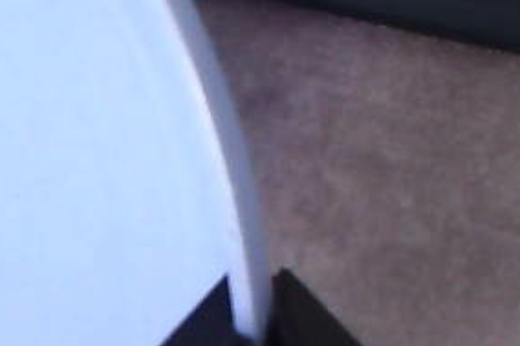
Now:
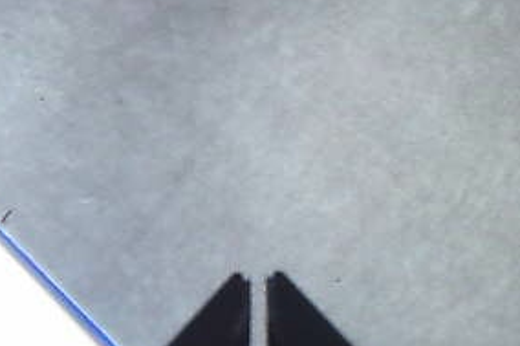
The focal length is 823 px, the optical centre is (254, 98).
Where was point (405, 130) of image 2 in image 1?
hidden
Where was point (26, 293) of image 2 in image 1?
out of view
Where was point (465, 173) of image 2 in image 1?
hidden
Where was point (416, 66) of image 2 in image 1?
hidden
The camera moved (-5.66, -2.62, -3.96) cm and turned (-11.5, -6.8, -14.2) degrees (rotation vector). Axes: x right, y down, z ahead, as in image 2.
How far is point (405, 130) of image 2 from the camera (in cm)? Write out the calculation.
In image 1: hidden, so can't triangulate
Depth ≈ 34.2 cm
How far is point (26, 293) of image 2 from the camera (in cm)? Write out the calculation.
In image 1: out of view, so can't triangulate
Depth ≈ 40.6 cm
